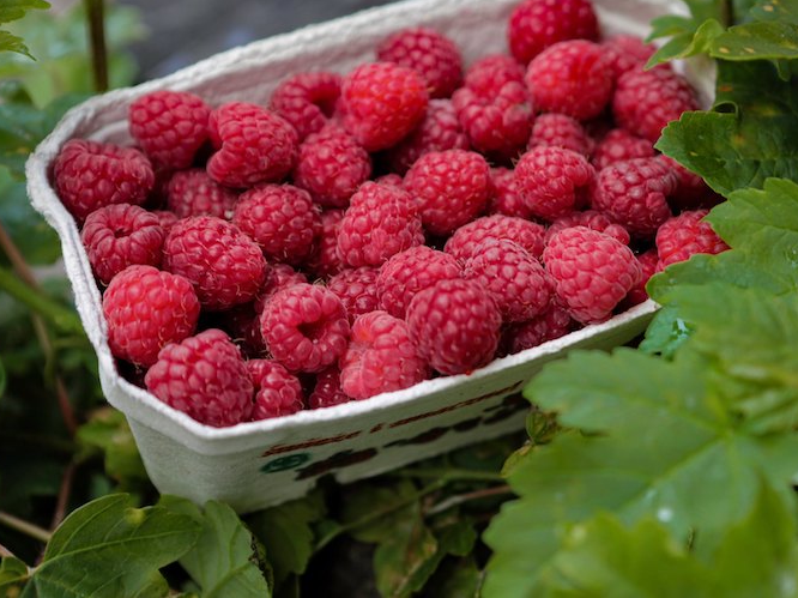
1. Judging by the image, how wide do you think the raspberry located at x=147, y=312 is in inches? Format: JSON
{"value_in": 0.8}
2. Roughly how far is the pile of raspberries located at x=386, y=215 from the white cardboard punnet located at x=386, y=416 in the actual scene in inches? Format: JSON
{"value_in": 2.0}
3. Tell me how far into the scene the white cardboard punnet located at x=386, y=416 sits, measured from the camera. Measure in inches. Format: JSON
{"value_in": 13.1}
